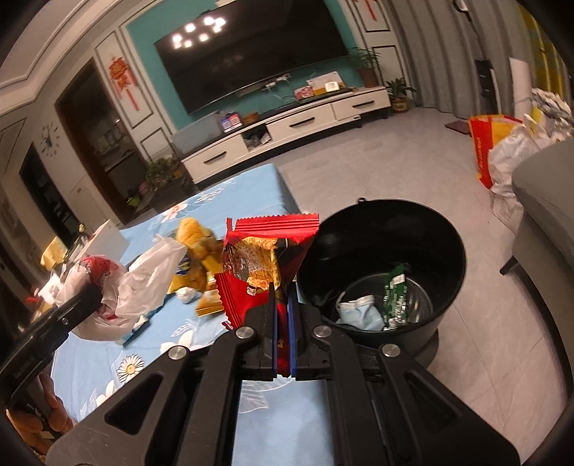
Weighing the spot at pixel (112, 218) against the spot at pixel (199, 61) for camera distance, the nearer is the spot at pixel (199, 61).
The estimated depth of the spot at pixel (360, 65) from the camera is 1621 mm.
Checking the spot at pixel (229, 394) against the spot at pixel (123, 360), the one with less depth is the spot at pixel (229, 394).
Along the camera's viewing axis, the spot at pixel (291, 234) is 113 mm out.
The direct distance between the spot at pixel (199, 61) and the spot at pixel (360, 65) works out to 1537 mm.
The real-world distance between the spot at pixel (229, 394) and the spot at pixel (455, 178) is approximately 1269 mm.
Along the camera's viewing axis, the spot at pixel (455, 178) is 871 mm out.
